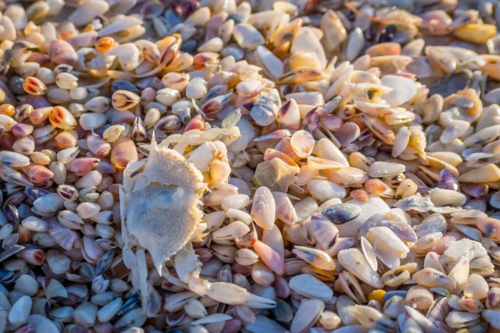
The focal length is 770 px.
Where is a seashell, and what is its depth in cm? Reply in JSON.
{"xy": [359, 267], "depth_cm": 23.3}
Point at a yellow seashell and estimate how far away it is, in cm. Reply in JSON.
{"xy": [476, 32], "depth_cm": 30.6}
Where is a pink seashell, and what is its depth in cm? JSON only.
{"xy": [270, 257], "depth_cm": 23.5}
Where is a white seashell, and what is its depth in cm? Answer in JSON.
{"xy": [363, 215], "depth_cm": 24.6}
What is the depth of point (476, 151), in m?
0.269
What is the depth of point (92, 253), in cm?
23.9
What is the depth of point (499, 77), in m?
0.293
